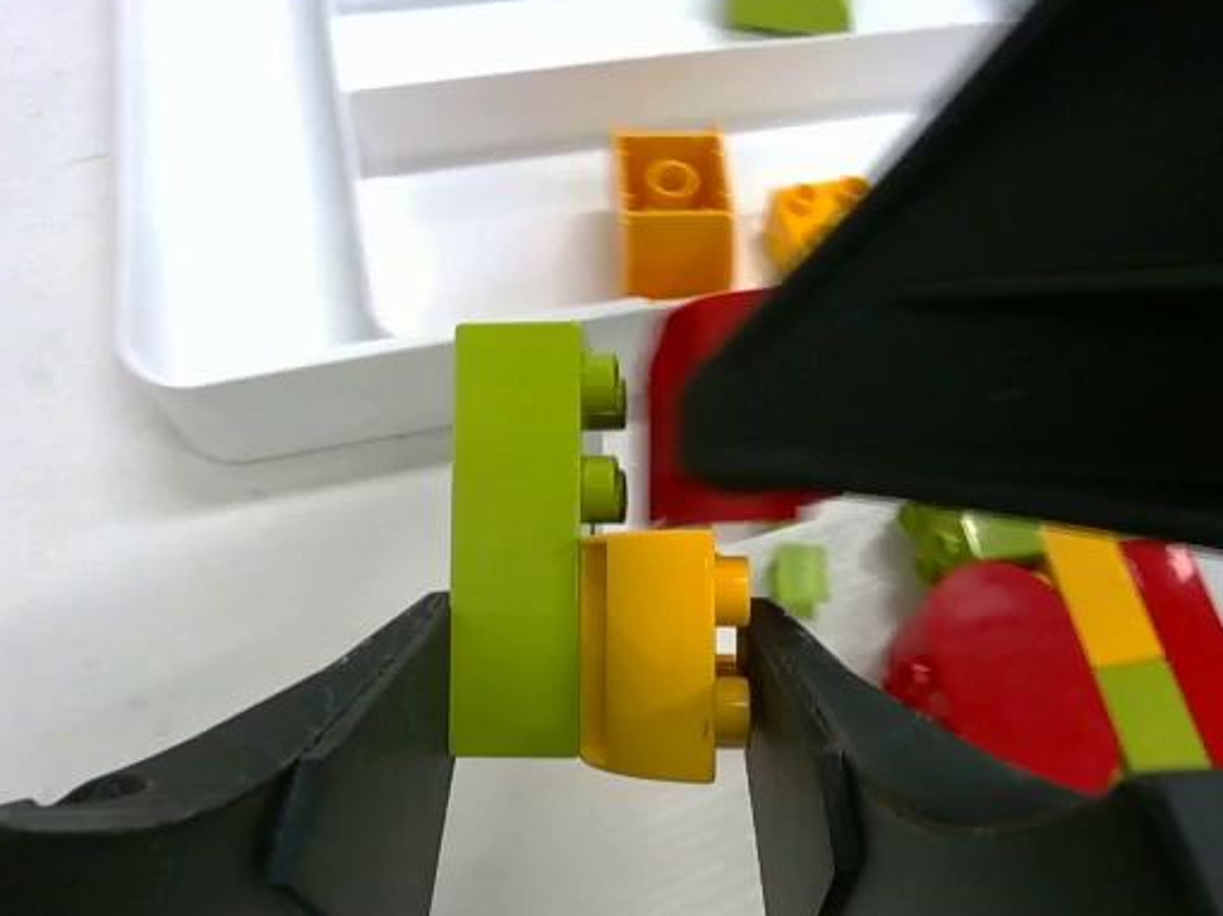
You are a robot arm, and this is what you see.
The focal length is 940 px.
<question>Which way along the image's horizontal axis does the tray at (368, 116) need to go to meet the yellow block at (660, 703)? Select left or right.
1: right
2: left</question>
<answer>1</answer>
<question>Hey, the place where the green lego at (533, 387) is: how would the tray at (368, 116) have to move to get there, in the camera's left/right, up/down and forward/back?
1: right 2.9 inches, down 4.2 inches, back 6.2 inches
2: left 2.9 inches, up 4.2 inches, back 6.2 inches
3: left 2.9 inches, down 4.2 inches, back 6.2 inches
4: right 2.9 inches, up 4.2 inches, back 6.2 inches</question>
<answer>1</answer>
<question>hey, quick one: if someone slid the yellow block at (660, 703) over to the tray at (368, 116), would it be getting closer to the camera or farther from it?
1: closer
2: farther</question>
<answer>2</answer>
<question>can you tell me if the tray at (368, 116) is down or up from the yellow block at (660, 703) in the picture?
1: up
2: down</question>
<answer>1</answer>
